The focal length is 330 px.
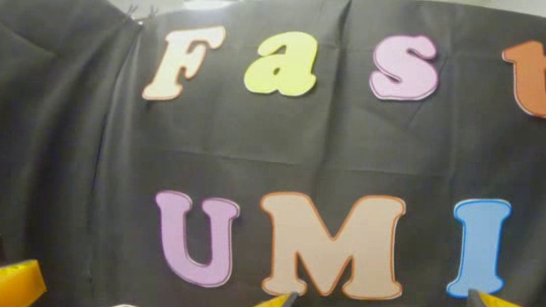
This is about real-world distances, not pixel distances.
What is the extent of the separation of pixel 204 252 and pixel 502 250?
813 mm

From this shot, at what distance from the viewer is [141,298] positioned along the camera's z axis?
2.893ft

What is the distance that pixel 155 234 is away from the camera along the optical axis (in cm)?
92.1

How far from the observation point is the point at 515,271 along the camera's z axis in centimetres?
62.2

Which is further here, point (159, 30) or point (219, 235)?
point (159, 30)

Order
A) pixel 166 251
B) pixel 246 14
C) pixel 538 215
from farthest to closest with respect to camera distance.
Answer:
pixel 246 14
pixel 166 251
pixel 538 215

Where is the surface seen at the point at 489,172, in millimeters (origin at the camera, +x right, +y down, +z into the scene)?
(563, 57, 717)

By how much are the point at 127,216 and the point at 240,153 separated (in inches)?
17.85

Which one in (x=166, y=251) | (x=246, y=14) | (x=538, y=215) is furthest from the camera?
(x=246, y=14)

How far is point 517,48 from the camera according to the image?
2.655 ft

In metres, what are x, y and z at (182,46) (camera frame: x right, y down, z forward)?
(-0.359, -0.433, 1.122)

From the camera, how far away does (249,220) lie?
861 mm

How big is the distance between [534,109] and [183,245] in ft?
3.692

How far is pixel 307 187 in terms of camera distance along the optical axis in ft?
2.782

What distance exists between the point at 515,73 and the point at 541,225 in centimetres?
55.1

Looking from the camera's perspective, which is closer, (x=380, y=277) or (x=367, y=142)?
(x=380, y=277)

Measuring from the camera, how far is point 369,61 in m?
0.936

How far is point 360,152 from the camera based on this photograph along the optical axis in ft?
2.761

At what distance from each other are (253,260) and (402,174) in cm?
47.4

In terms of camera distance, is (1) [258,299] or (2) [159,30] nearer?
(1) [258,299]

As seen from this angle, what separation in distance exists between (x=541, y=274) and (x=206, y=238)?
0.924m

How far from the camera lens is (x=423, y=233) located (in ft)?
2.389

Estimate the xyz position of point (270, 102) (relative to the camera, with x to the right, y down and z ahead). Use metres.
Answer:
(-0.011, -0.166, 0.953)
